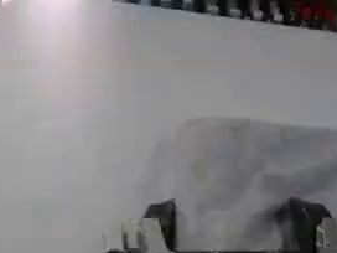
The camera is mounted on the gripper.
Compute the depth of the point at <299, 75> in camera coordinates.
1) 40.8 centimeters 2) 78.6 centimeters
1) 40.8 centimeters
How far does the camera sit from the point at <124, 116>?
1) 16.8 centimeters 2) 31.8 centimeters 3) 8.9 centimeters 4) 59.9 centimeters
2) 31.8 centimeters
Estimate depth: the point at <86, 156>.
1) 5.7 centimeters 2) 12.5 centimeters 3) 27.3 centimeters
3) 27.3 centimeters
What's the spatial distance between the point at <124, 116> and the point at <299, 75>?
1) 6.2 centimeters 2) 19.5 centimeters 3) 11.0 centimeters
2) 19.5 centimeters
